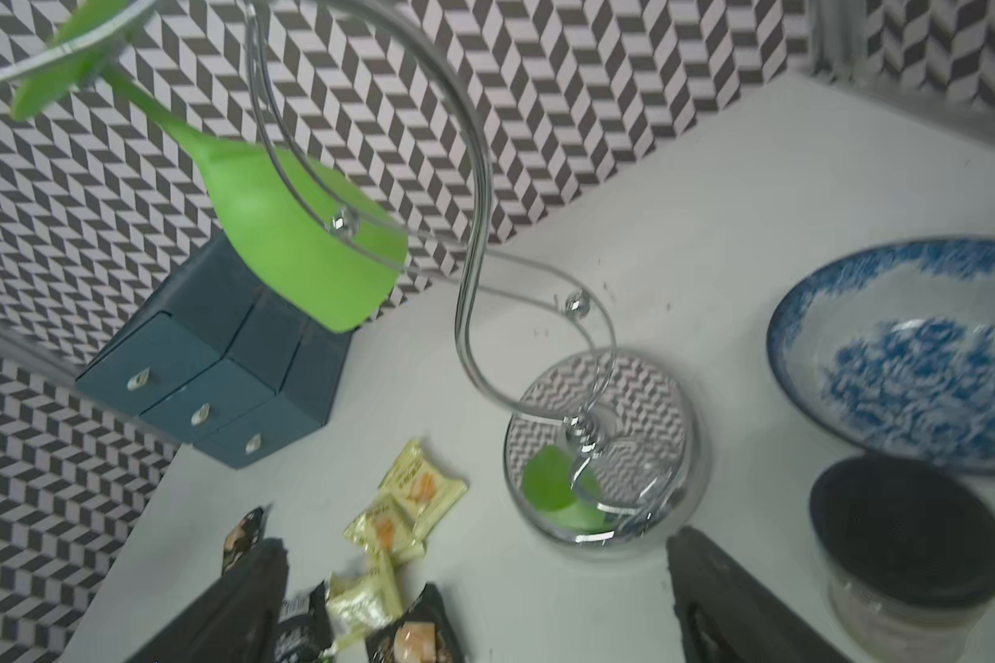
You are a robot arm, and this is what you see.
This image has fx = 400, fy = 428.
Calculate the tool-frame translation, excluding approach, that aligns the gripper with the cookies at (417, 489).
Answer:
1.3 in left, 7.7 in down
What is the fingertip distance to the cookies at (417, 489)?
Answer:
around 10.8 in
